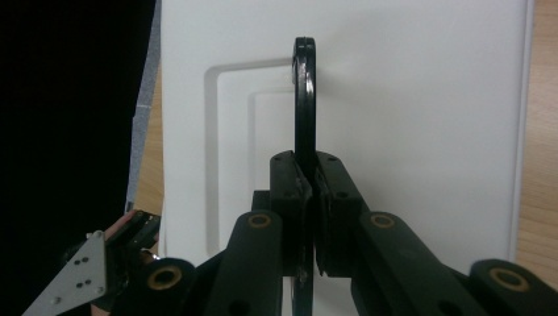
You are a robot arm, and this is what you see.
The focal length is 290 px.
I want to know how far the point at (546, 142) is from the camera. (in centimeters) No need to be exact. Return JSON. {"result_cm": 24}
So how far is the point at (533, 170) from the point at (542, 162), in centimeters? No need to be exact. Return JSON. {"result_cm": 1}
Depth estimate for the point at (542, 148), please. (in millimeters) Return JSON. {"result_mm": 238}
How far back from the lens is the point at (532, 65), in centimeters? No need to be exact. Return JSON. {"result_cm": 24}
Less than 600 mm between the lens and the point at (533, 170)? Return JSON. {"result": true}
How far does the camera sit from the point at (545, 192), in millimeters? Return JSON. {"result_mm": 237}
